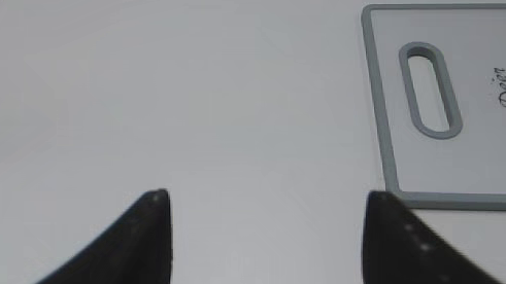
How far do I shift left or right to line up with the grey handle @ column 423, row 49? Report lengths in inches.
right: 6.0
What's the forward offset of the grey handle @ column 423, row 49 from the fingertips along the tool axis? Report lengths in inches. Digits only.
14.2
